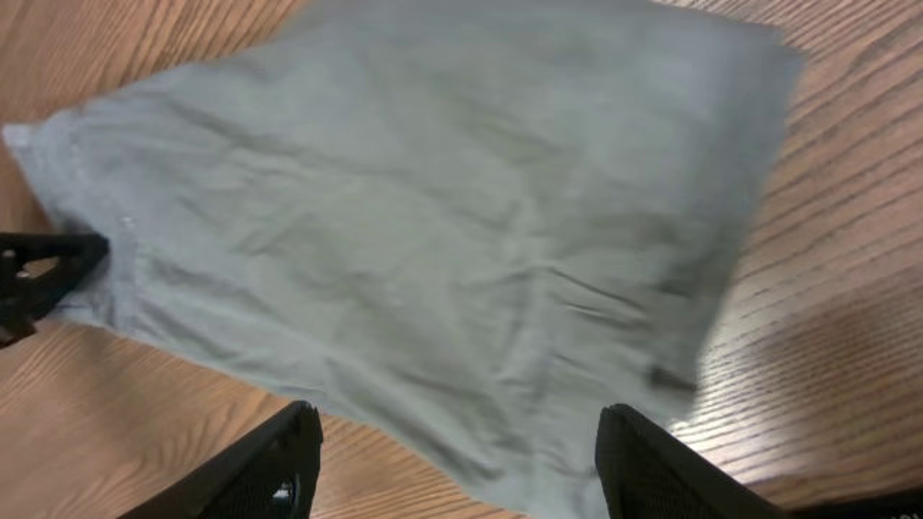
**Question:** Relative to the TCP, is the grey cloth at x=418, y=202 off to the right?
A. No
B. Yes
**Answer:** A

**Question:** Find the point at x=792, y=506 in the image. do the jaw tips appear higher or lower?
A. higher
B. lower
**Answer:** A

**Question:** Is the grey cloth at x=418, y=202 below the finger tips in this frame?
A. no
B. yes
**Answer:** A

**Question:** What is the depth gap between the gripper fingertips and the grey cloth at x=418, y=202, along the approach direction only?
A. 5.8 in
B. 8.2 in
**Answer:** B

